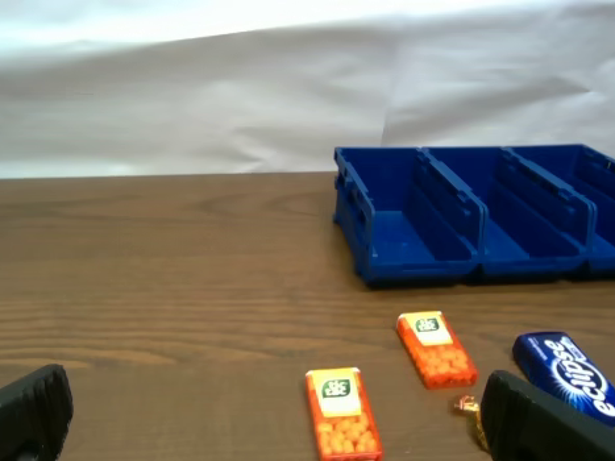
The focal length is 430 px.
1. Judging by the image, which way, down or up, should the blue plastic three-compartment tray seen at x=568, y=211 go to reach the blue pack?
down
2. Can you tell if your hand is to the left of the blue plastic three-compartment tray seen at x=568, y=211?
yes
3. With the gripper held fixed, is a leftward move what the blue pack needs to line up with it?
yes
